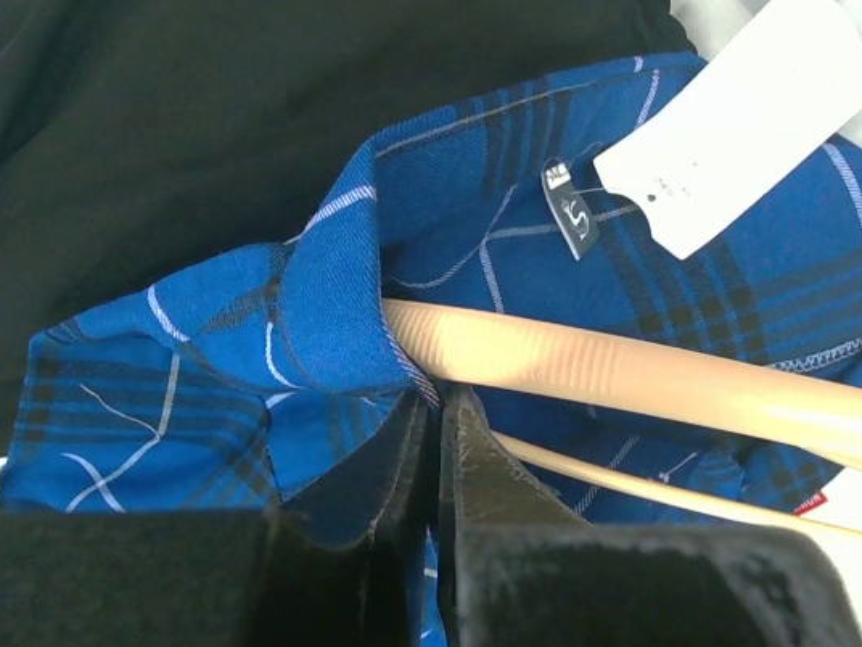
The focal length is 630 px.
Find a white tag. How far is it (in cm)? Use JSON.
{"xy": [742, 107], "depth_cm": 22.3}
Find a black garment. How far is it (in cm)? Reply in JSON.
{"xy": [193, 90], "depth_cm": 23.5}
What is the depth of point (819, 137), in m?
0.209
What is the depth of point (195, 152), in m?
0.239
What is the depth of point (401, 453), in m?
0.097
